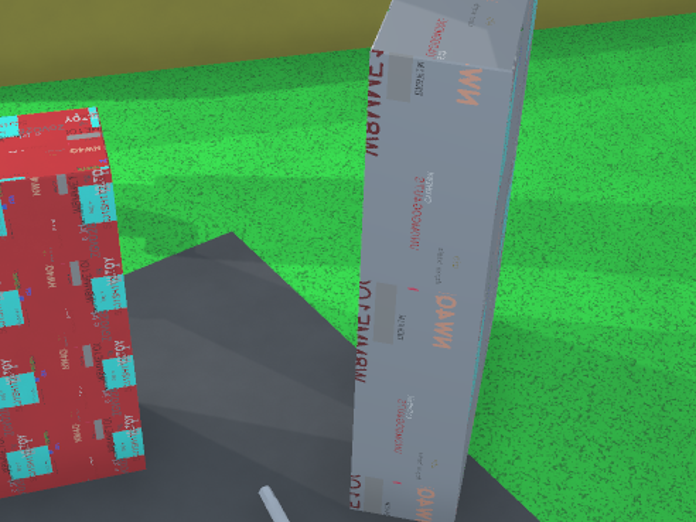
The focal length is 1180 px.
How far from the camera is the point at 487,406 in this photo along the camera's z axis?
72.9 cm

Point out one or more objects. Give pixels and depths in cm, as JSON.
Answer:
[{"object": "box", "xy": [439, 198], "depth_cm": 51.8}]

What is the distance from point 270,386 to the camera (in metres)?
0.737

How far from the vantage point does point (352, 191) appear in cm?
89.8

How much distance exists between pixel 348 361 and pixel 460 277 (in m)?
0.225

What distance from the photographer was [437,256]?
1.766 ft

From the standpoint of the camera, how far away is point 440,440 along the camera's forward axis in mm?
614

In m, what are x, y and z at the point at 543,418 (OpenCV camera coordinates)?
(0.120, 0.097, 0.722)

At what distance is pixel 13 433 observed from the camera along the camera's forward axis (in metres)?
0.638

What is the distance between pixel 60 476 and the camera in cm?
66.8

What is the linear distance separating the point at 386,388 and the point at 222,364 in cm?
18.1

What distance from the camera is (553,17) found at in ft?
3.627

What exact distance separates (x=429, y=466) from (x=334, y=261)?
239 mm

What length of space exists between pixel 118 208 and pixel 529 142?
1.087ft

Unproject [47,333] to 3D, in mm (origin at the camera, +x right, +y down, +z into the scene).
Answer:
(-149, 36, 602)
